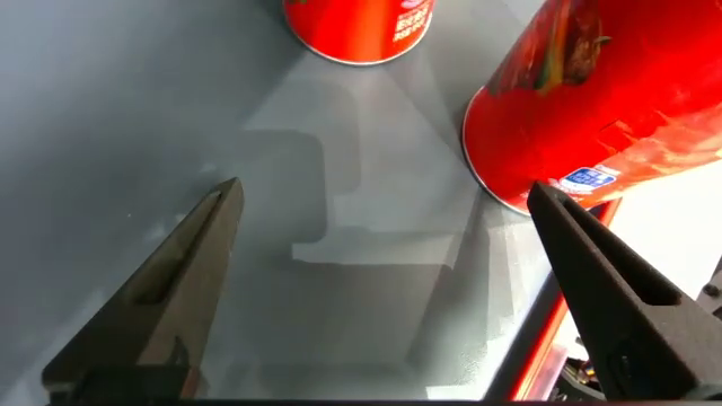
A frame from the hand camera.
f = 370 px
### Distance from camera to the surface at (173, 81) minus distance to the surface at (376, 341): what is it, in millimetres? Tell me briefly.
My estimate is 28 millimetres.

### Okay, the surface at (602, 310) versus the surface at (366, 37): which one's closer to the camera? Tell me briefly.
That's the surface at (602, 310).

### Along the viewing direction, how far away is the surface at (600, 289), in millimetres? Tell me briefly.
Around 90 millimetres.

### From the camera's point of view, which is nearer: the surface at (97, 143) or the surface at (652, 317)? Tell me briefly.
I'd say the surface at (652, 317).

